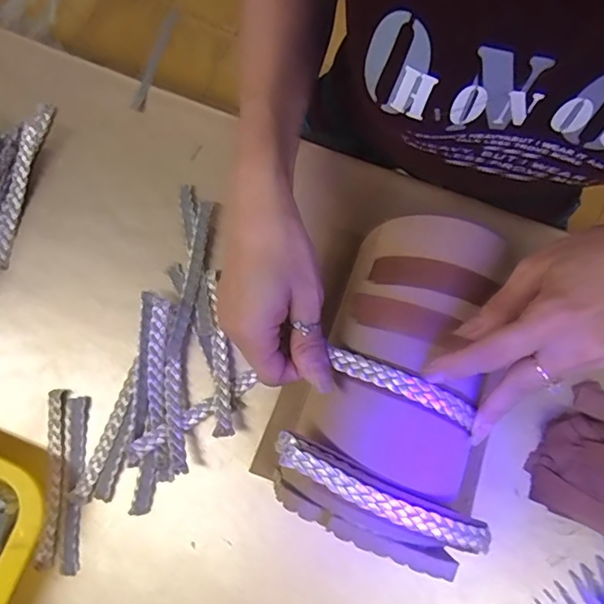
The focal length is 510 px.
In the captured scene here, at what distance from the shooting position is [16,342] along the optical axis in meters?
0.435

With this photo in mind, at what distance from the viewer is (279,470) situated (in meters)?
0.379

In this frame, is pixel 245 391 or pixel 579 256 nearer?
pixel 579 256

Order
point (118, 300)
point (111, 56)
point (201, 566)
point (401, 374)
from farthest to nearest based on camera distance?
point (111, 56), point (118, 300), point (201, 566), point (401, 374)

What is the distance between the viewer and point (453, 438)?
0.314 metres

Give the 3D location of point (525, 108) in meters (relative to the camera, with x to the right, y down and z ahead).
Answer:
(0.114, -0.099, 0.262)

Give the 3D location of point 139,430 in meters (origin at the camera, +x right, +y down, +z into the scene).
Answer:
(-0.127, 0.100, 0.398)

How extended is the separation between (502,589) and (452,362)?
0.210 m

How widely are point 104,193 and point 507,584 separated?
452 millimetres

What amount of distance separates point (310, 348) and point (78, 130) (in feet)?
1.074

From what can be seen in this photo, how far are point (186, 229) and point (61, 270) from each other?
115 mm

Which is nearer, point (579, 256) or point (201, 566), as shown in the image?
point (579, 256)

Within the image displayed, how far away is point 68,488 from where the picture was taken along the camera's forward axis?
40.7cm

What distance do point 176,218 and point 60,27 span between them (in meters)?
1.117

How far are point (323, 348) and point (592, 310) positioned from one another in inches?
5.80

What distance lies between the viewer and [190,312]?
1.382 feet

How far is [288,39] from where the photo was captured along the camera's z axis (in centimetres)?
35.0

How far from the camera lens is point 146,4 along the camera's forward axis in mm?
1314

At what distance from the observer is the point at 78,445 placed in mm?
411

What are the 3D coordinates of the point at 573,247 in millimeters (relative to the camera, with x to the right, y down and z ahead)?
(147, -29, 277)

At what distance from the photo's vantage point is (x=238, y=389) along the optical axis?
0.413m

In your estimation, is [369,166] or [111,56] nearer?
[369,166]

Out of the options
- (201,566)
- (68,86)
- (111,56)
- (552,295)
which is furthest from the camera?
(111,56)
